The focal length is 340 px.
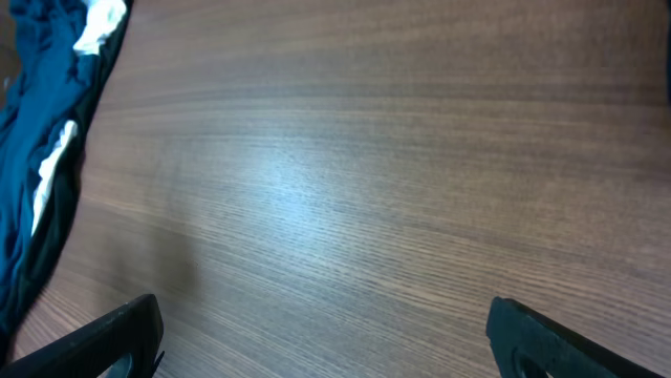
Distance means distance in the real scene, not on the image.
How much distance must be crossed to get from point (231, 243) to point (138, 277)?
13.1 cm

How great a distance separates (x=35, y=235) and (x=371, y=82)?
0.475m

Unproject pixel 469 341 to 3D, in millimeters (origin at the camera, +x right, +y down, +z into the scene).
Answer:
(84, 95, 208)

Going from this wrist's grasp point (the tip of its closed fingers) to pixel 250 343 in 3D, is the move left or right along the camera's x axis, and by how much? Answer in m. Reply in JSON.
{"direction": "left", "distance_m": 0.067}

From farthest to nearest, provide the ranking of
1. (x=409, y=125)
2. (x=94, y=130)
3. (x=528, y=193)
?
(x=94, y=130)
(x=409, y=125)
(x=528, y=193)

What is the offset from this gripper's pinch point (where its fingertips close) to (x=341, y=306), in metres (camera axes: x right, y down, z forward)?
(0.007, 0.053, 0.157)

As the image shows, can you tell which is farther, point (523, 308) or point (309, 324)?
point (309, 324)

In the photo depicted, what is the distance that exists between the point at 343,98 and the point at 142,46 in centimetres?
37.1

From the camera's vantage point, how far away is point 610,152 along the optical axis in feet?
0.657

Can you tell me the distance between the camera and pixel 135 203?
0.401 meters

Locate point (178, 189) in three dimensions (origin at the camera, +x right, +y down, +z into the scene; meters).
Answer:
(-0.168, 0.002, 0.371)

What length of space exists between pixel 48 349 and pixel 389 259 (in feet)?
0.674

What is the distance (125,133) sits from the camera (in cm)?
45.2

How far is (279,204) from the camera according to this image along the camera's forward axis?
0.303m

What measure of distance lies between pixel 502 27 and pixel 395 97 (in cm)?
9.1

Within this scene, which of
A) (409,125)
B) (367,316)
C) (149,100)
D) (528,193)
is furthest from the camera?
(149,100)

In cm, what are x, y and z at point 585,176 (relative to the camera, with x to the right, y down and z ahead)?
(15.3, -0.7, 20.3)

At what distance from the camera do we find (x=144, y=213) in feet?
1.273

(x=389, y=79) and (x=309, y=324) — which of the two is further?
(x=389, y=79)

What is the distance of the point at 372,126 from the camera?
0.280 meters

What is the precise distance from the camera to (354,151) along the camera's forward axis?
0.923 feet

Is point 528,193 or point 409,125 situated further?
point 409,125

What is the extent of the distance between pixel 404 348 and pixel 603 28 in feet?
0.808

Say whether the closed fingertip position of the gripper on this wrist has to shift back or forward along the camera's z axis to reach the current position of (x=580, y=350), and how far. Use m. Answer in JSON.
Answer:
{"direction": "back", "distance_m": 0.031}

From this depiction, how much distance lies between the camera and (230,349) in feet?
0.939

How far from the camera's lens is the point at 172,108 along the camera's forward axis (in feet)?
1.367

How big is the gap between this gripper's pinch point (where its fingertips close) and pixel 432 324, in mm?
151
